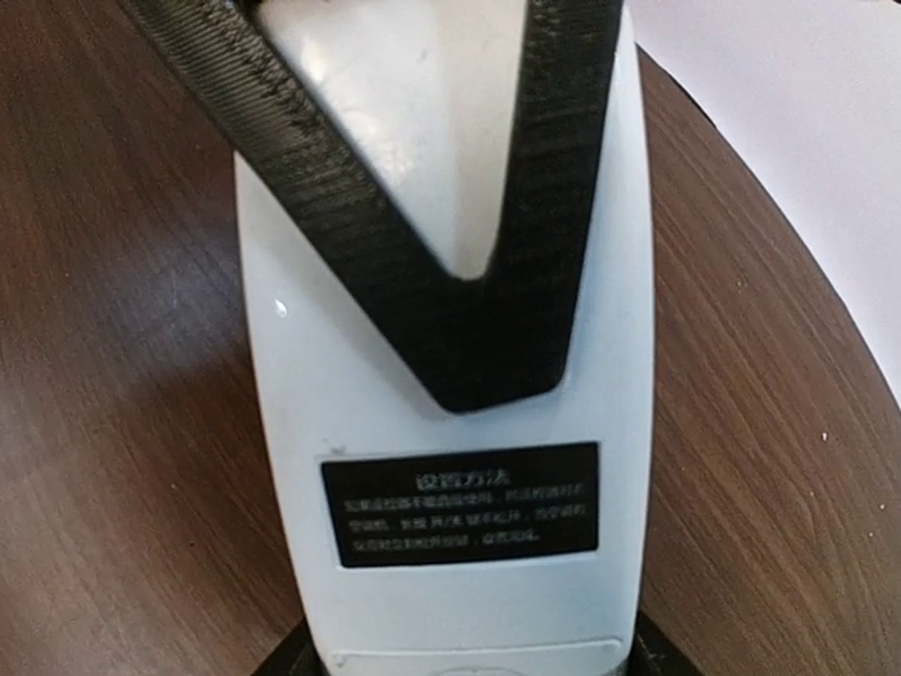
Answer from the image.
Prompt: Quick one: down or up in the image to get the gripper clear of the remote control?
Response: down

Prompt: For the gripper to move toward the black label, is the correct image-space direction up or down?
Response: up

